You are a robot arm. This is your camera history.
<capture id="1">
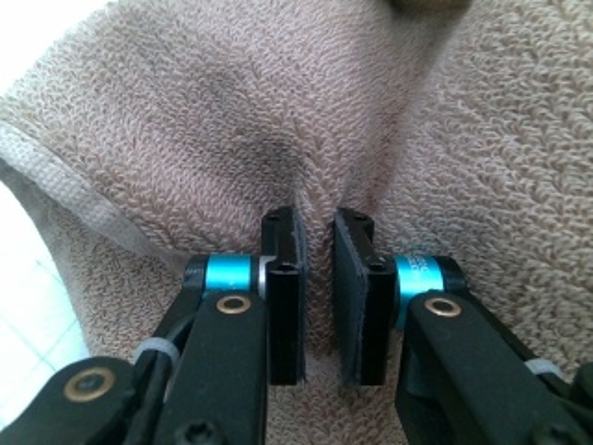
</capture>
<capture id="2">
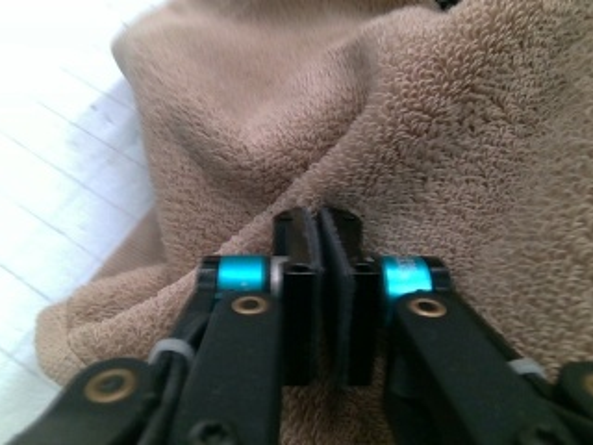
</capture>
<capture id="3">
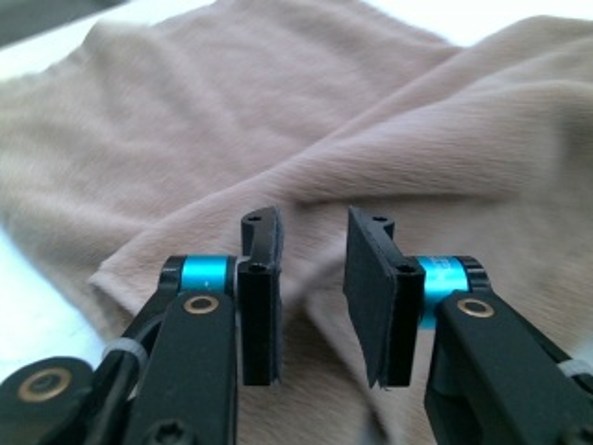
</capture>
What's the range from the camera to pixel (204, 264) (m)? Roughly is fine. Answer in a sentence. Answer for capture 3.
In camera coordinates, pixel (204, 264) has a depth of 0.08 m.
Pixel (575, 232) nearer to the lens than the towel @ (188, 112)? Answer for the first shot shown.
yes
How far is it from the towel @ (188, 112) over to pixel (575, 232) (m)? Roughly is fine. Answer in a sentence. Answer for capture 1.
The towel @ (188, 112) and pixel (575, 232) are 0.10 m apart.
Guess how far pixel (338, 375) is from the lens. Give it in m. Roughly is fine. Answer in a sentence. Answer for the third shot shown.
In camera coordinates, pixel (338, 375) has a depth of 0.16 m.
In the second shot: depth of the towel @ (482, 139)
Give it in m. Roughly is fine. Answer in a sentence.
Seen from the camera, the towel @ (482, 139) lies at a depth of 0.10 m.
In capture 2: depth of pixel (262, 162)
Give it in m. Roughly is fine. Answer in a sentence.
Relative to the camera, pixel (262, 162) sits at a depth of 0.11 m.
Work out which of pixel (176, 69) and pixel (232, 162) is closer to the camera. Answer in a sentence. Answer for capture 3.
Depth-wise, of pixel (176, 69) and pixel (232, 162), the nearer is pixel (232, 162).
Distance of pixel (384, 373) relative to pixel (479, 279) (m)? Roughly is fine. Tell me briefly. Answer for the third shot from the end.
Straight-line distance, pixel (479, 279) to pixel (384, 373): 0.03 m.
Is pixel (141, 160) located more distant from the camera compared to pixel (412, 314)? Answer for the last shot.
yes
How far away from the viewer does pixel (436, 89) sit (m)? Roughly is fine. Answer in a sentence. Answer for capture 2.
The z-distance from the camera to pixel (436, 89) is 0.10 m.
